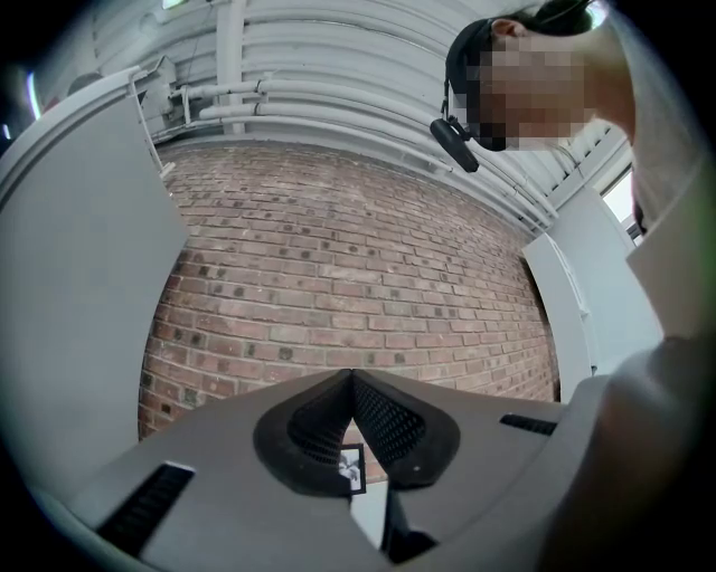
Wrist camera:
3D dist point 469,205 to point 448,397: 172.7 cm.
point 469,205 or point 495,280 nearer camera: Point 495,280.
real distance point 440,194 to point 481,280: 76.5 cm.
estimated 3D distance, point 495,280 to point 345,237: 94.1 cm.
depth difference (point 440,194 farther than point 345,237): 45.6 cm.
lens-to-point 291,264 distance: 58.5 cm.
